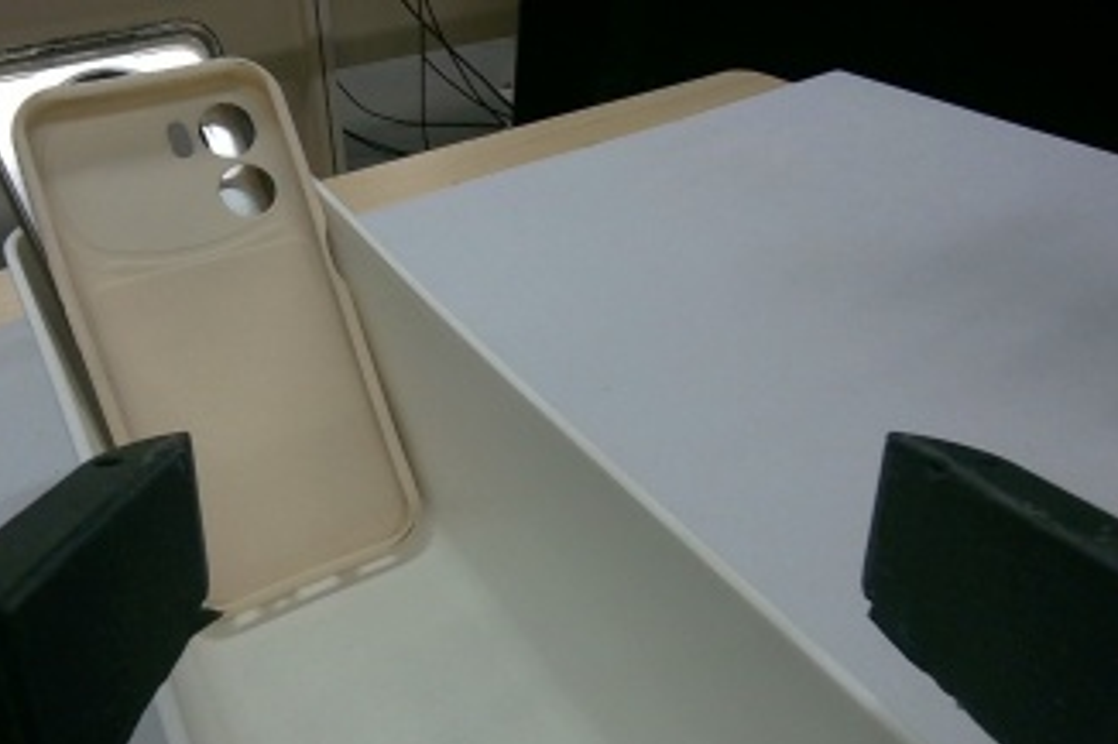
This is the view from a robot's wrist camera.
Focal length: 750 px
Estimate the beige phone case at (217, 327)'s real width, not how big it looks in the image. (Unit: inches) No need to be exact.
It measures about 3 in.
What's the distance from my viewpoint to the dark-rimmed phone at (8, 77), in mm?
Approximately 219 mm.
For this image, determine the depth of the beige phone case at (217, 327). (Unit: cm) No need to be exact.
Around 24 cm.
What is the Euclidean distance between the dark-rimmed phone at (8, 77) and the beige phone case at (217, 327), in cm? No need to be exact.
It comes to 9 cm.
